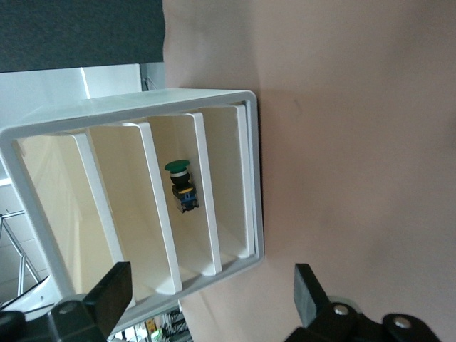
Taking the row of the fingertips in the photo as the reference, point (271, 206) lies above it.
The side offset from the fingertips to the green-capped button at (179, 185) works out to 0.07 m left.
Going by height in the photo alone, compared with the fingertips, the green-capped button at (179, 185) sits higher.
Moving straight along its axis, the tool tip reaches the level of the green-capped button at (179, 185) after 0.26 m.
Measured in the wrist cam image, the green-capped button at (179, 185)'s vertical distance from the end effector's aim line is 0.02 m up.
